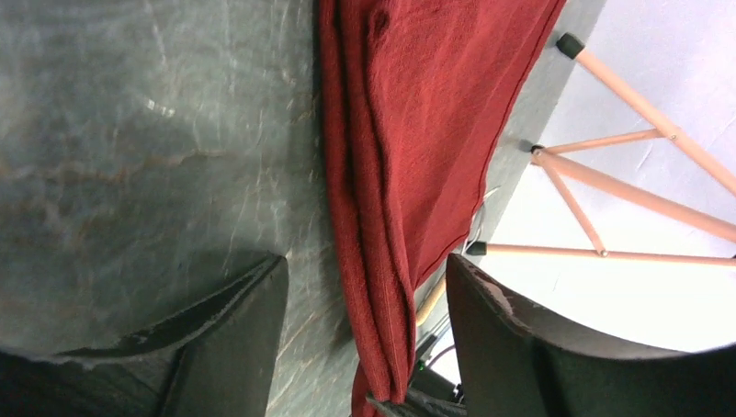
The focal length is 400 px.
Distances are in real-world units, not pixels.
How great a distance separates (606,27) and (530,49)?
525mm

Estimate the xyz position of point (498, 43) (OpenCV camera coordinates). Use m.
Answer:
(0.074, -0.093, 0.224)

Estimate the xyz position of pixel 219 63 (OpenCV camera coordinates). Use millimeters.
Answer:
(-34, -33, 91)

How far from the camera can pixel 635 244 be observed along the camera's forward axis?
2.187 ft

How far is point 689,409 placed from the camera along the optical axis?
0.124ft

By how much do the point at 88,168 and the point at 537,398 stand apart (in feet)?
0.299

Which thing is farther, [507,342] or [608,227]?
[608,227]

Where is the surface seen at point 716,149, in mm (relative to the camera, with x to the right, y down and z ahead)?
(551, -94, 621)

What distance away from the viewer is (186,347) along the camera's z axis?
6.8 centimetres

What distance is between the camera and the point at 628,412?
0.151ft

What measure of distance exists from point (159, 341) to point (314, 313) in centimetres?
12.9

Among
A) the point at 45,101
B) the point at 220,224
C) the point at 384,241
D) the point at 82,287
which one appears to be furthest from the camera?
the point at 384,241

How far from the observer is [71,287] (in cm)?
8.4

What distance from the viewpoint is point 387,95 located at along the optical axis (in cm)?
14.1

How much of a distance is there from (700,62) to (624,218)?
0.264 m

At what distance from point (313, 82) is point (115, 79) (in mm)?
59

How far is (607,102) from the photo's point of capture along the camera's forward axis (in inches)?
26.59

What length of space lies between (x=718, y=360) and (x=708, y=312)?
0.795 metres

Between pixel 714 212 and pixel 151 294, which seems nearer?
pixel 151 294

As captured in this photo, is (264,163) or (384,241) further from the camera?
(384,241)

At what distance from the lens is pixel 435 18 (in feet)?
0.491

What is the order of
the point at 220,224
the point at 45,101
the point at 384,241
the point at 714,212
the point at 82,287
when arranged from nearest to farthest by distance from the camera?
the point at 45,101
the point at 82,287
the point at 220,224
the point at 384,241
the point at 714,212

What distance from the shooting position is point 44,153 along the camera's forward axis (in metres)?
0.070
